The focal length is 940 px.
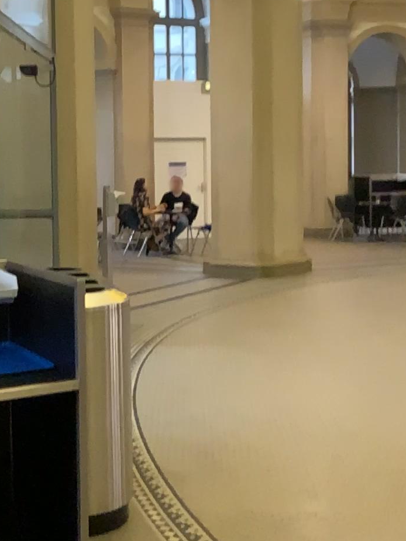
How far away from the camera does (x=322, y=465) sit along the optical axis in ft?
15.9

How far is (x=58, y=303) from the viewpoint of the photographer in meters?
3.34

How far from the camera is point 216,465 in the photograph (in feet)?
15.8

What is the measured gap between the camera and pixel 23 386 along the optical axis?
3140 mm
